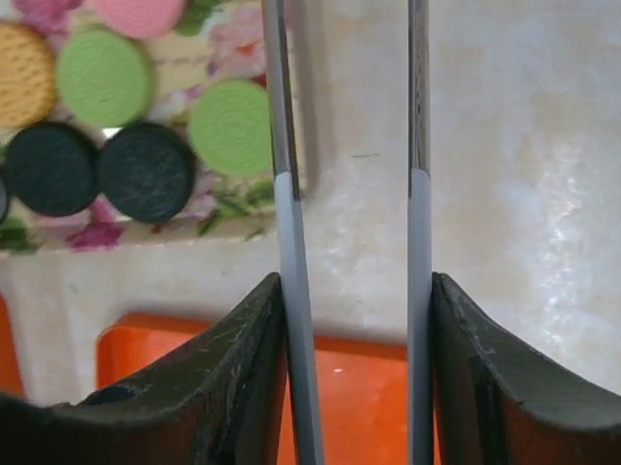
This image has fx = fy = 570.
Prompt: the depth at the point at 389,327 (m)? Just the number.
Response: 0.280

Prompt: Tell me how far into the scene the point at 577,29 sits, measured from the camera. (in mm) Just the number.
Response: 227

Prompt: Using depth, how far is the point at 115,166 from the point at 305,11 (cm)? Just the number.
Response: 11.3

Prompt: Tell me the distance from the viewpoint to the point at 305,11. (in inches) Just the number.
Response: 9.9

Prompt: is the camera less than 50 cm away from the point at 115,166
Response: yes

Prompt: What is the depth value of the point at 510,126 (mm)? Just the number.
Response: 243

